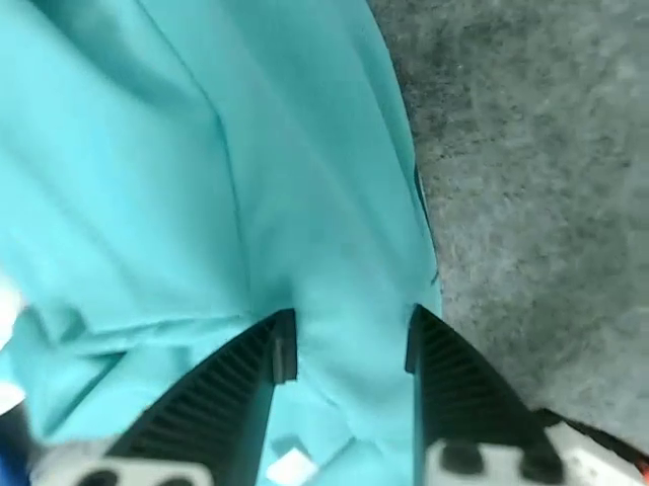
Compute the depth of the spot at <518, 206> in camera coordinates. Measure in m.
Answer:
0.163 m
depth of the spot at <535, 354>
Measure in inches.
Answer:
7.4 in
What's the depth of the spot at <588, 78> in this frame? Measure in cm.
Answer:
14.5 cm
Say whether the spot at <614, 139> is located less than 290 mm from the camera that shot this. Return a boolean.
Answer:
true
